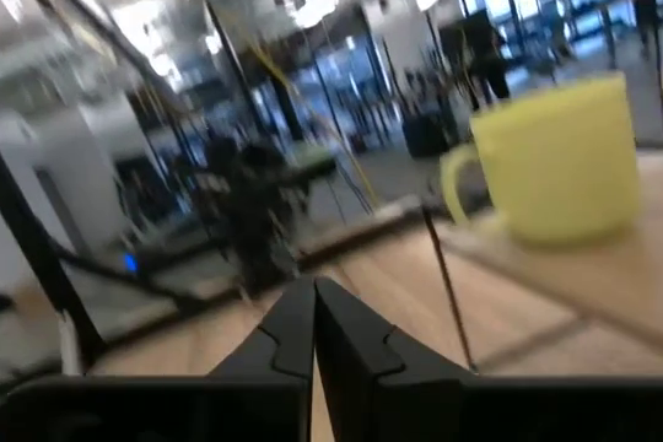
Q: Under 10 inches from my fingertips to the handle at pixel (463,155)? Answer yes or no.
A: Yes
